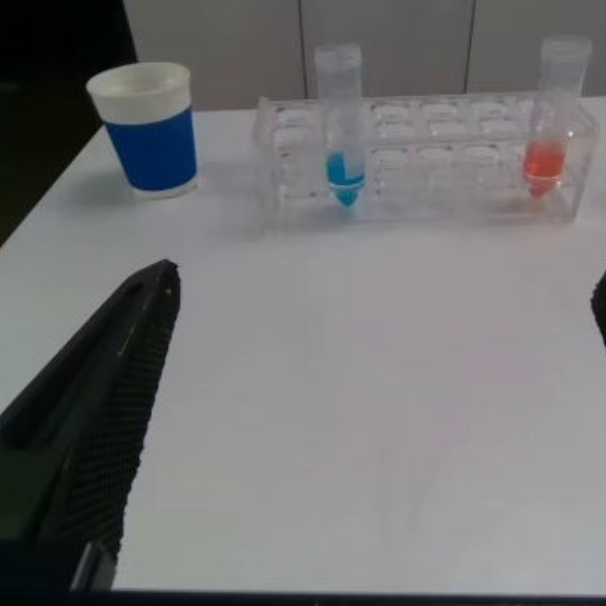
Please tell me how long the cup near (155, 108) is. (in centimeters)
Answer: 10.7 centimeters
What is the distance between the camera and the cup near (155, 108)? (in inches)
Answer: 16.1 inches
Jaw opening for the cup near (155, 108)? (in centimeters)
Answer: 6.5 centimeters
